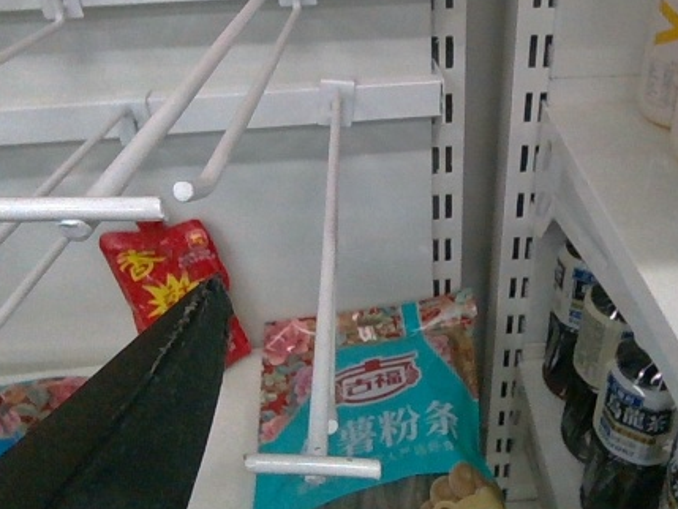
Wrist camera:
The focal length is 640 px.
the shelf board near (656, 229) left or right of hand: right
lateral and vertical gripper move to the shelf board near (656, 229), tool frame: right: 129 mm, then down: 159 mm
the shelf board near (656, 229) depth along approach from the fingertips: 232 mm
